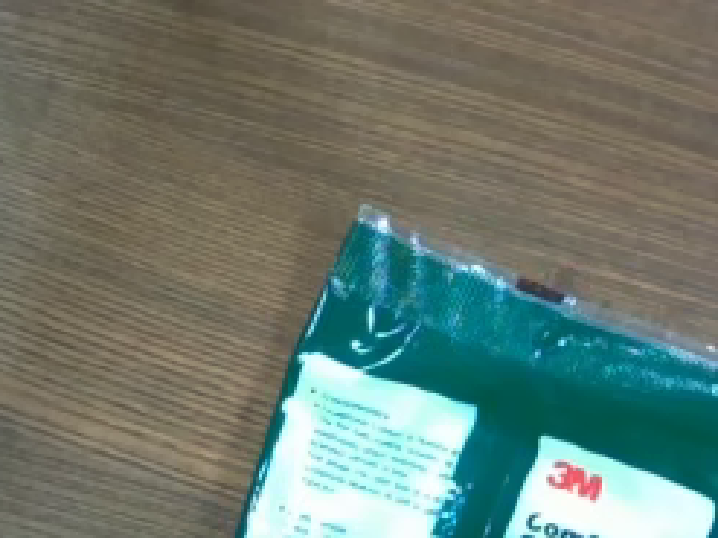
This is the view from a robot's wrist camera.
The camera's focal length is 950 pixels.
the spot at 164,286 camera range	280 millimetres
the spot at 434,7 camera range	310 millimetres
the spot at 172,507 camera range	272 millimetres
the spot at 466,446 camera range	280 millimetres
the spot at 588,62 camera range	319 millimetres
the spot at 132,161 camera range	282 millimetres
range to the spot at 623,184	317 millimetres
